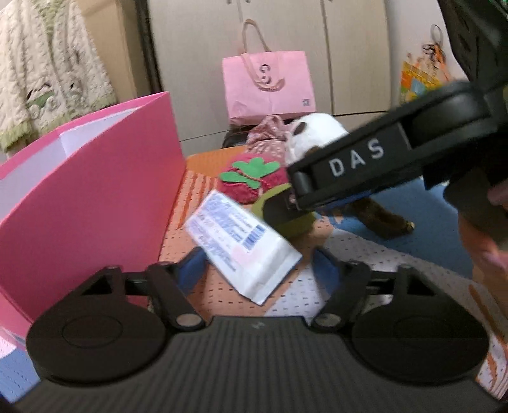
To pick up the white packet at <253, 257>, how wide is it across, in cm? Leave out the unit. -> 4
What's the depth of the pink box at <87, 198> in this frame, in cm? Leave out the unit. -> 10
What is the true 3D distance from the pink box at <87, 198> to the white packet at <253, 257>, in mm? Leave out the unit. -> 97
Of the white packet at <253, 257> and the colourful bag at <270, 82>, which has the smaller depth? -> white packet
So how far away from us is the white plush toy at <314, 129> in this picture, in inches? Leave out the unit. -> 8
